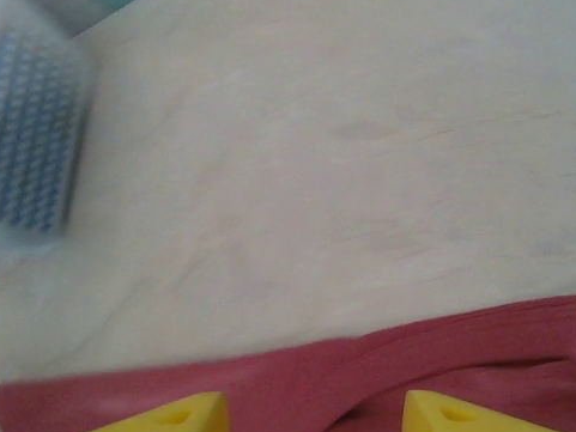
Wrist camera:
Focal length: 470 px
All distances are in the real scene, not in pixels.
1. How far would I have to move to get from pixel (x=437, y=305) to pixel (x=174, y=176) in a straight line? No need to be exact. Say it as you would aloud.
nine inches
2. Which is further into the scene, pixel (x=174, y=176) or pixel (x=541, y=18)?
pixel (x=174, y=176)
3. Answer this for the image: pixel (x=505, y=429) closer to the camera than pixel (x=558, y=163)?
yes
